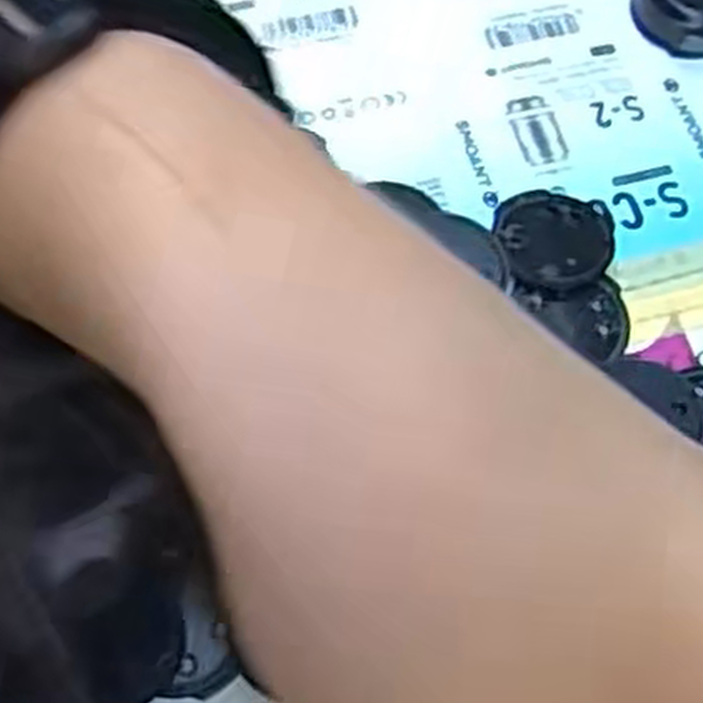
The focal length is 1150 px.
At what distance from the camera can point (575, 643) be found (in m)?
0.101

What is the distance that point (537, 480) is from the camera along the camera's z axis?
10.3 centimetres

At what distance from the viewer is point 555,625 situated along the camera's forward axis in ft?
0.332

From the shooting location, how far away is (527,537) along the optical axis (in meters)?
0.101

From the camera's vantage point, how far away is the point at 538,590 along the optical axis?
0.101m

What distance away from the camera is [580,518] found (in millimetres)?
103

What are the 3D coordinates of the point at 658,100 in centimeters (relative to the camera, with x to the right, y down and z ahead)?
(8.3, -6.7, 30.5)

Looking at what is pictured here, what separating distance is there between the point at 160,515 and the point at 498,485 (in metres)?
0.087

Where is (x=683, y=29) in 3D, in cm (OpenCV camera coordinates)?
(9.1, -8.8, 31.0)

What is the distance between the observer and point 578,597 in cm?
10.1

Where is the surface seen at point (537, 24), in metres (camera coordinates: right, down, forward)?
(0.052, -0.091, 0.317)

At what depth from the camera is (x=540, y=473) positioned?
10.3 cm

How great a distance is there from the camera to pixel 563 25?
317 millimetres
